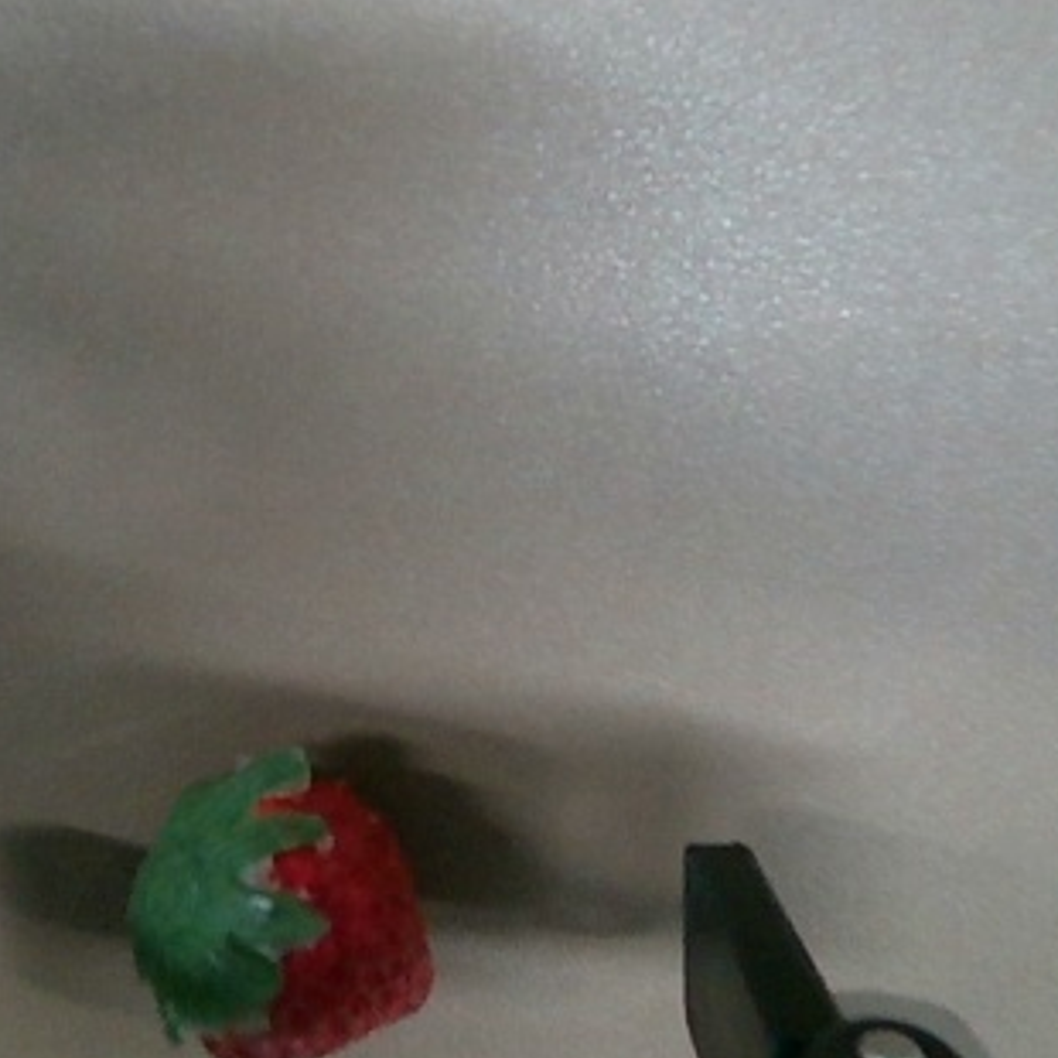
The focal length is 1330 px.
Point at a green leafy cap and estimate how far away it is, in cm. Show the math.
Position in the image: (213, 930)
Opposite edges: (210, 784), (254, 1026)
Size in the image = √((254 - 210)² + (1026 - 784)²) = 246 px
True size ≈ 2.5 cm
Distance = focal length · true size / size in the image = 1330 · 2.5 / 246 = 13.5 cm
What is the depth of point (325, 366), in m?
0.15
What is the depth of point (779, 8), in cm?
14.1
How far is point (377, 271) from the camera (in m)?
0.14
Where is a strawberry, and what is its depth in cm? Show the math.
Position in the image: (281, 940)
Opposite edges: (209, 782), (336, 1051)
Size in the image = √((336 - 209)² + (1051 - 782)²) = 297 px
True size ≈ 3.1 cm
Distance = focal length · true size / size in the image = 1330 · 3.1 / 297 = 13.9 cm
